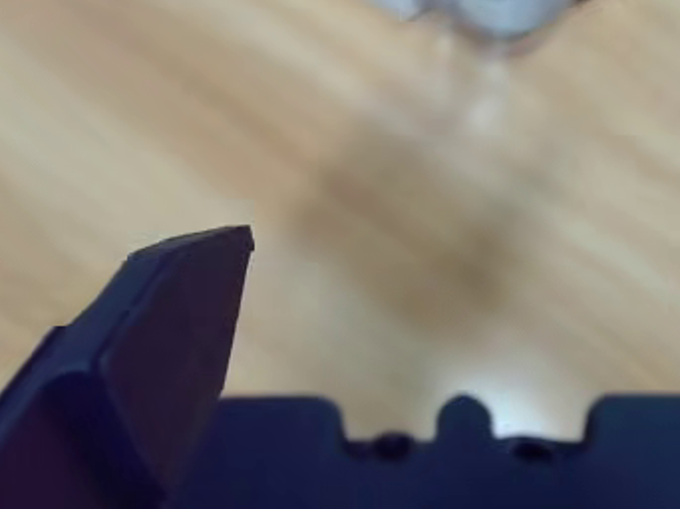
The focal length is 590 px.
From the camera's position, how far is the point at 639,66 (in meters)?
0.301

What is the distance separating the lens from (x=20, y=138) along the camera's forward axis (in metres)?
0.342

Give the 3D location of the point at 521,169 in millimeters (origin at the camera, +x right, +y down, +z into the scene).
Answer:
(96, -45, 303)

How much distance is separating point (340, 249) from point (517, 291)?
94mm

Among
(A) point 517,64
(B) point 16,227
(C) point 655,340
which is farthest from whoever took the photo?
(B) point 16,227

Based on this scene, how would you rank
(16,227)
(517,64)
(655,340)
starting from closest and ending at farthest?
(655,340), (517,64), (16,227)

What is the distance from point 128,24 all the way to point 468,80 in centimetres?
18.3

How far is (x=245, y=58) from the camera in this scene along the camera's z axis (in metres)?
0.331

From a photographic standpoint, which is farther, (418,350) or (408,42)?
(408,42)

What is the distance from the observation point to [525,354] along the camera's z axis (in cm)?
29.0

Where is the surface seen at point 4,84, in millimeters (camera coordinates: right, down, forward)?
(-171, -88, 347)

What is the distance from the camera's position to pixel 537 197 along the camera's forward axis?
0.983 feet

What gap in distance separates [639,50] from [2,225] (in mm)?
345

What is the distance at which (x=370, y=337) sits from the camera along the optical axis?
0.992 feet

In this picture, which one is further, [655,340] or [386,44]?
[386,44]

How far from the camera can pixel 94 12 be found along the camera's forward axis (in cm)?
34.6

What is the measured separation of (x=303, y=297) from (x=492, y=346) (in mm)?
99

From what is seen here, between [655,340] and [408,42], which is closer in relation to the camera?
[655,340]

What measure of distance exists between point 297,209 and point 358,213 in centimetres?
3.2

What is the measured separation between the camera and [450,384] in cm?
29.3

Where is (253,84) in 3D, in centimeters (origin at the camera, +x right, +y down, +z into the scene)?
(-4.4, -9.0, 32.9)

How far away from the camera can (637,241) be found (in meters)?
0.289

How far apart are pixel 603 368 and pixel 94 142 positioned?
287 mm
